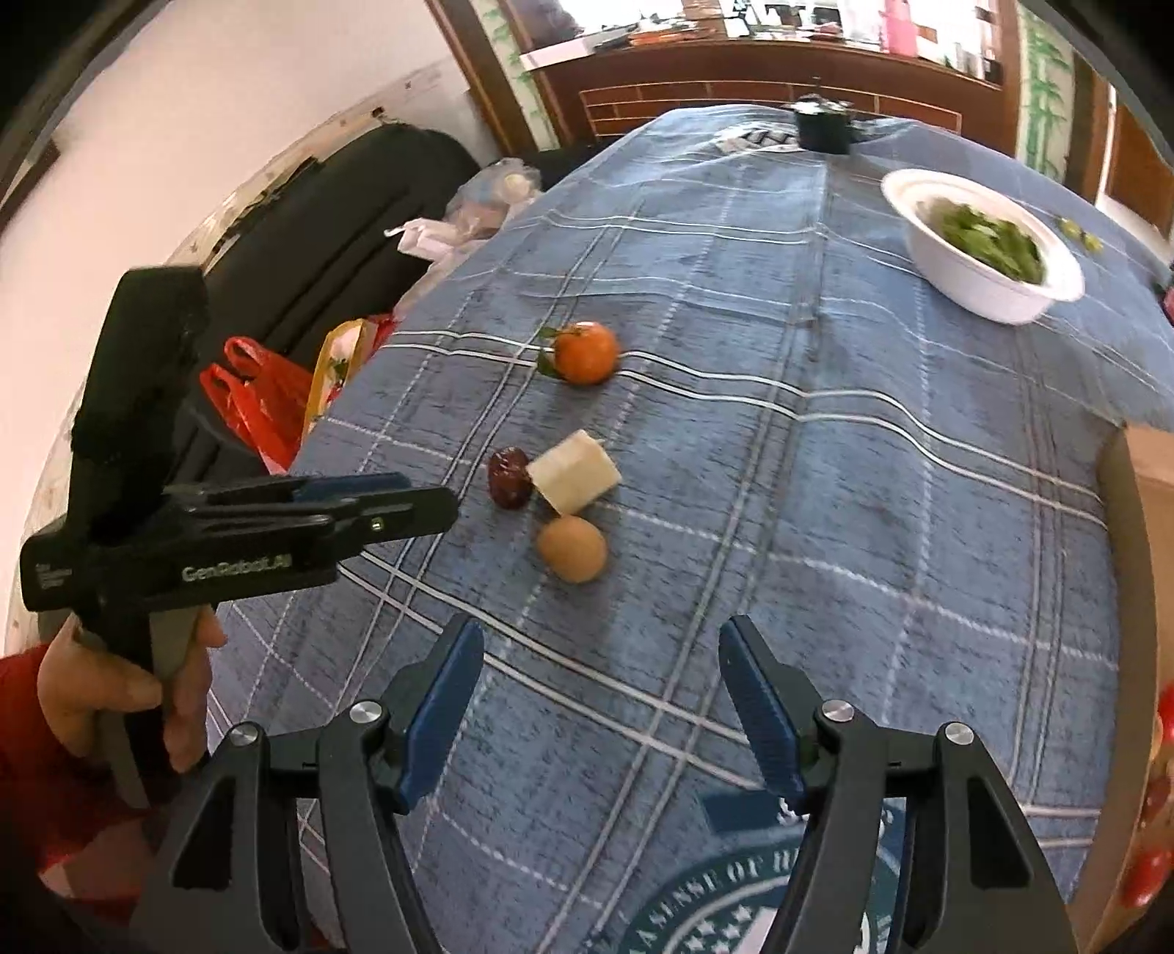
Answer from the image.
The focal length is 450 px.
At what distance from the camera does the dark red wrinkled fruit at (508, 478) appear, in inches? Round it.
8 inches

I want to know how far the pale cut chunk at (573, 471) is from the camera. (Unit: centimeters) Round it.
19 centimeters

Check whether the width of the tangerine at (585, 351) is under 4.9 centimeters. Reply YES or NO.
YES

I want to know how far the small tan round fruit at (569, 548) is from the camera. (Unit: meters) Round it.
0.18 meters

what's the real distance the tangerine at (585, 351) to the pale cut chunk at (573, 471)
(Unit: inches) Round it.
3 inches

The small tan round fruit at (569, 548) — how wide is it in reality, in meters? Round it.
0.03 meters

